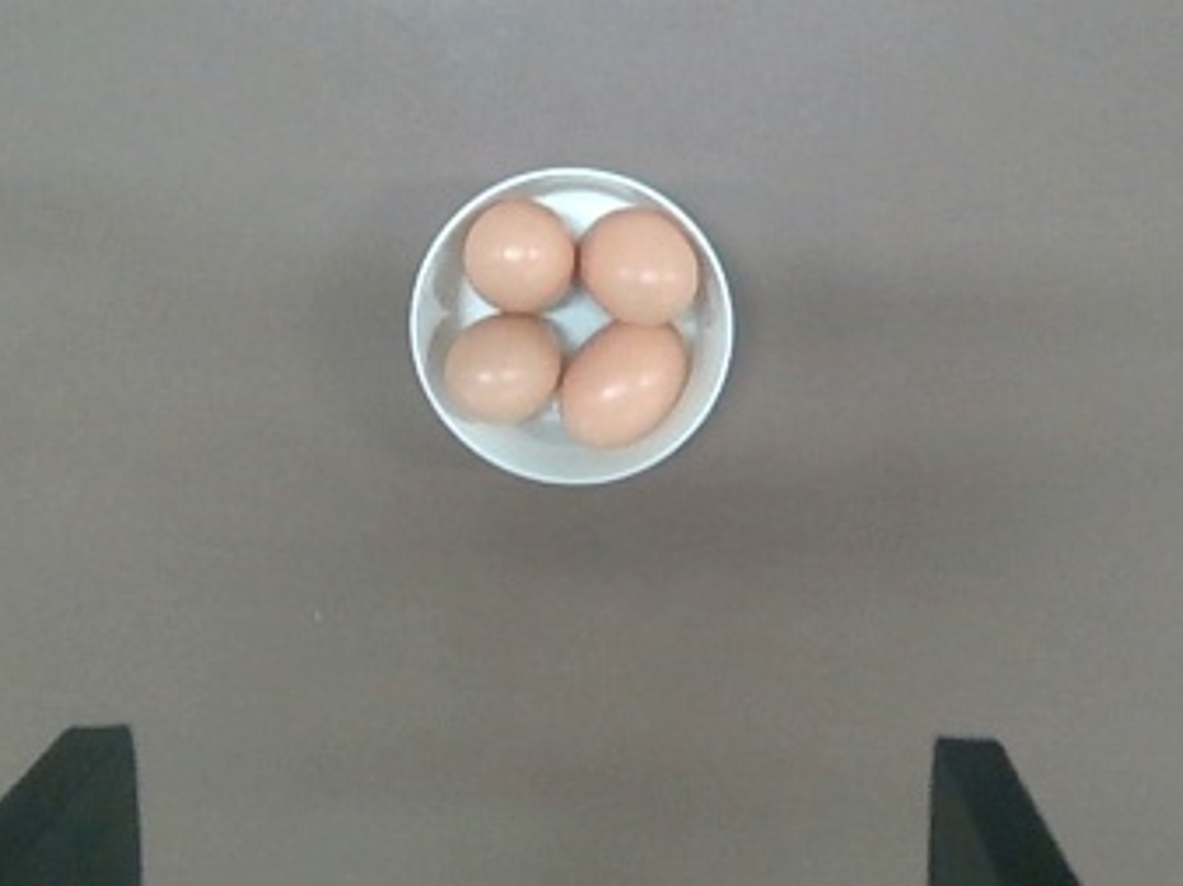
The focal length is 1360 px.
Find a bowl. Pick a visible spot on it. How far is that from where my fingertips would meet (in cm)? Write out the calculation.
Where the fingertips would meet: pixel (546, 772), depth ≈ 16.4 cm
Bowl: pixel (537, 450), depth ≈ 51.7 cm
Forward = object depth - fingertip depth = 51.7 - 16.4 = 35.3 cm
Right of the fingertips ≈ -2.7 cm
Down from the fingertips ≈ 0.5 cm
Total distance = √(forward² + right² + down²) = √(35.3² + (-2.7)² + 0.5²) = 35.4 cm
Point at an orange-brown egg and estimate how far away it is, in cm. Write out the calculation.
Location: (523, 246)
Edge pixels: (463, 257), (572, 257)
Apparent size = 572 - 463 = 109 px
True size ≈ 3.9 cm
Distance = focal length × true size / apparent size = 1360 × 3.9 / 109 = 48.7 cm
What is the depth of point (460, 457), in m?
0.557
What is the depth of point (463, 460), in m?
0.558
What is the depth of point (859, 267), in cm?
54.1
